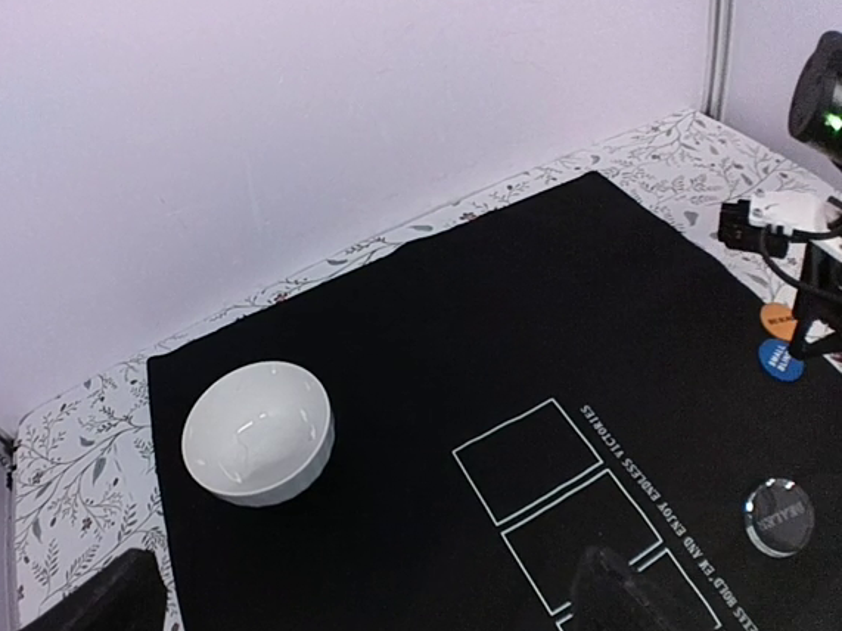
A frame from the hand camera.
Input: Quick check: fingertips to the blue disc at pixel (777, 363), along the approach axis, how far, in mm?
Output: approx. 236 mm
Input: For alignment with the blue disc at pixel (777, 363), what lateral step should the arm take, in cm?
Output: 36.9 cm right
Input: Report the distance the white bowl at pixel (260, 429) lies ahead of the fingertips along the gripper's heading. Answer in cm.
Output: approx. 26.5 cm
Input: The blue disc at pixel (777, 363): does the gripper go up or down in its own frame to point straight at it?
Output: down
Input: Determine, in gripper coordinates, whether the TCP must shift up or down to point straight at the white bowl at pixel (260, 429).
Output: down
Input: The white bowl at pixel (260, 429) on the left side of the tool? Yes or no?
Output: yes
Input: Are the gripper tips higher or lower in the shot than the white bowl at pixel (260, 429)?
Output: lower
